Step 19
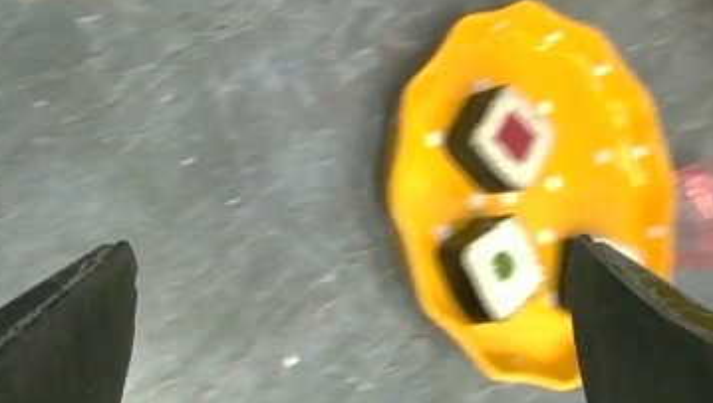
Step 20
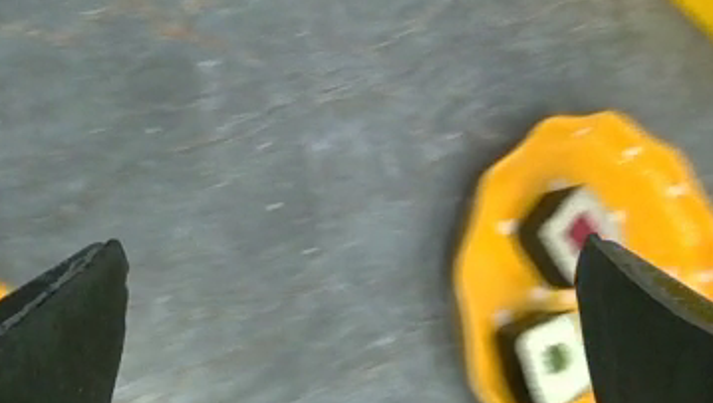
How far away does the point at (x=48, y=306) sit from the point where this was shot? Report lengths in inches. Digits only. 4.5
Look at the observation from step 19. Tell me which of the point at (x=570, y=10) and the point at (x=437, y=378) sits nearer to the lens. point at (x=437, y=378)
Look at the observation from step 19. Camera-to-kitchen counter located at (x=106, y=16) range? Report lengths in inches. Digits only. 13.5
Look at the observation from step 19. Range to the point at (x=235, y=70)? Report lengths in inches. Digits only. 14.6
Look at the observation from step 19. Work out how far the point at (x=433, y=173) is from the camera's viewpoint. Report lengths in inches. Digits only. 16.3
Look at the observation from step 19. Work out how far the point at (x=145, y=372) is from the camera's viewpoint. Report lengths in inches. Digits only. 13.4
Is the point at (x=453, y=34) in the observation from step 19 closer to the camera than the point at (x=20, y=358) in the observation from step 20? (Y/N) N
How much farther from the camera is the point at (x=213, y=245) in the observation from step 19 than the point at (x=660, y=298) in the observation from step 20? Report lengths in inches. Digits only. 9.7
